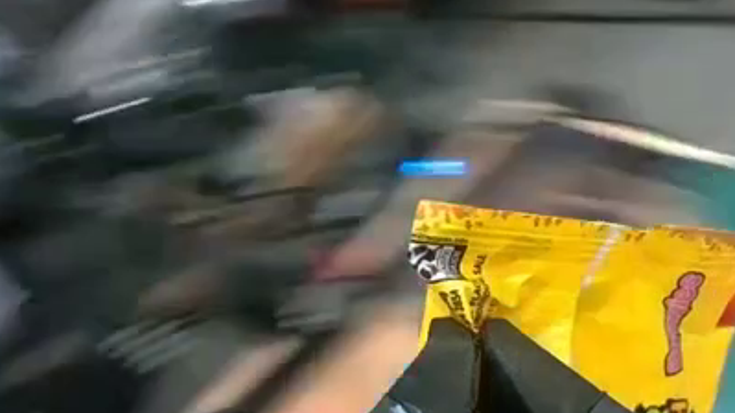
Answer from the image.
Prompt: What's the distance to point <581, 277> from the camera position? Say it as you would aloud.
Response: eleven centimetres

Prompt: How far does the camera sit from point <529, 353>? Say it as you would aloud.
Response: nine centimetres

Prompt: What is the distance between the camera and point <551, 369>? Say it as you would aloud.
Response: eight centimetres

Prompt: depth from camera for point <630, 257>
Say it as you would aloud.
Response: eleven centimetres

Prompt: How far do you reckon point <529, 353> is from point <630, 257>? Say it as you would aloud.
Response: four centimetres

Prompt: distance from camera to point <546, 240>? Say it as you would aloud.
Response: eleven centimetres

